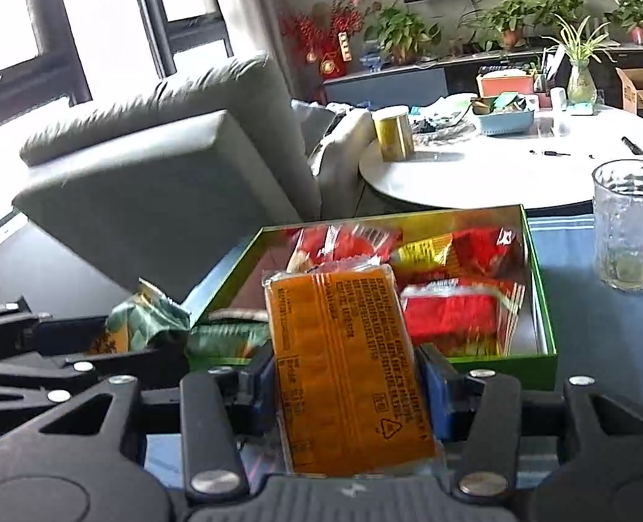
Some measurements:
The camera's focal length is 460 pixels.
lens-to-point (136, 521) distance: 4.8 centimetres
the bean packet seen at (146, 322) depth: 18.1 centimetres
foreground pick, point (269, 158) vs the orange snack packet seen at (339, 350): The orange snack packet seen at (339, 350)
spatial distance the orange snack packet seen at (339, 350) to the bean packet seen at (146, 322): 9.8 centimetres
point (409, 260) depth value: 37.4 centimetres
